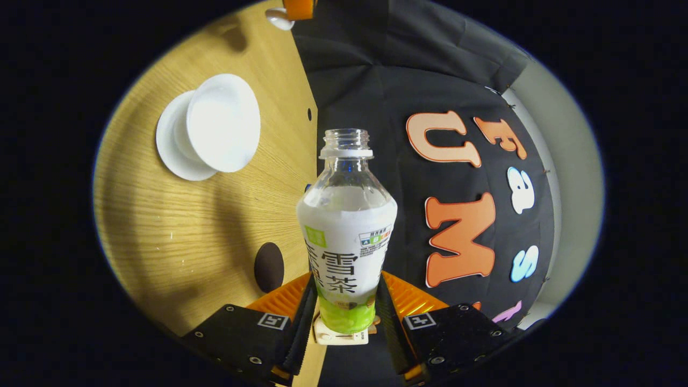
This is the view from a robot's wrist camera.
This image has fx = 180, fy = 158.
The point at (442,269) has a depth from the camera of 437 millimetres.
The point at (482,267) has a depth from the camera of 414 millimetres.
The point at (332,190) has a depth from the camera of 79 millimetres.
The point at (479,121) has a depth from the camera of 535 millimetres.
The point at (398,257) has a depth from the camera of 474 millimetres.
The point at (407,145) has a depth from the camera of 542 millimetres.
